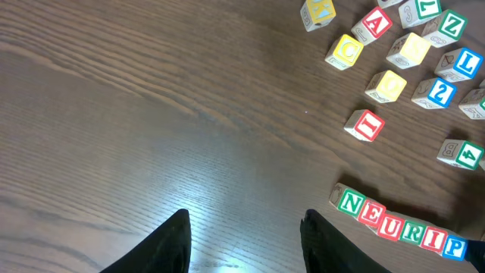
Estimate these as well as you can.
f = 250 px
### Before grasping the yellow cube at pixel (386, 86), does the gripper need to go left?
1) Yes
2) No
2)

### Robot, how far forward along the gripper's pointing direction is the yellow cube at pixel (386, 86) from your fingertips?
1) 0.44 m
2) 0.23 m
3) 0.85 m
2)

